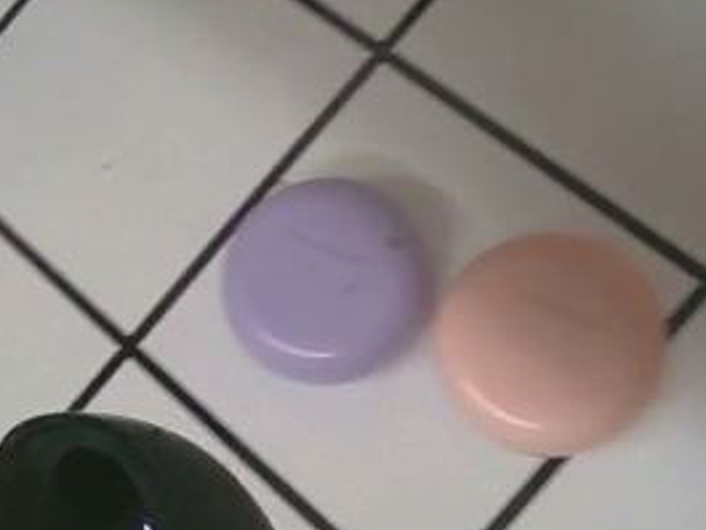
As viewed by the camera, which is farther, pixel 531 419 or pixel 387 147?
pixel 387 147

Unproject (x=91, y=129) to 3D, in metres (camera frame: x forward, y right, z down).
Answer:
(0.290, -0.072, -0.037)

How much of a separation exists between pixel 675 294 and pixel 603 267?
0.079 ft

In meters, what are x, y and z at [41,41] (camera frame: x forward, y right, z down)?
(0.303, -0.090, -0.064)

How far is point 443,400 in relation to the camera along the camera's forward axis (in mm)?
249

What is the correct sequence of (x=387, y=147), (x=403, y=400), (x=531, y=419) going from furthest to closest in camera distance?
(x=387, y=147) → (x=403, y=400) → (x=531, y=419)

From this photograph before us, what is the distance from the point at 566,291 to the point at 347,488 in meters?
0.07

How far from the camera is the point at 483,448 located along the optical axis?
0.24 metres

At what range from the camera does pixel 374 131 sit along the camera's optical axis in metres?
0.27

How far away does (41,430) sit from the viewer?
8.3 cm

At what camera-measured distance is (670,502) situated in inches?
9.15

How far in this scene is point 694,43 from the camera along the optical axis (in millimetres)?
264

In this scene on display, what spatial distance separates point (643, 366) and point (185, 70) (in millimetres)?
145

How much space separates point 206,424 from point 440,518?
6.2 centimetres

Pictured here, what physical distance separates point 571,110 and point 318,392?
9.1 cm

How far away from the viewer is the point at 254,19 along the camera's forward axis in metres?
0.29

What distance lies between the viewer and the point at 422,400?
0.25m

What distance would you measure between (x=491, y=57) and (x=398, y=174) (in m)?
0.04

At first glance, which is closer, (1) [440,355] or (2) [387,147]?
(1) [440,355]

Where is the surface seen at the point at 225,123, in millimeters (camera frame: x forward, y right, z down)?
(282, -34, -37)

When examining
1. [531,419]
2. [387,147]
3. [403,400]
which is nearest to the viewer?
[531,419]

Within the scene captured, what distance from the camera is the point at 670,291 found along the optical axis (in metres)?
0.25
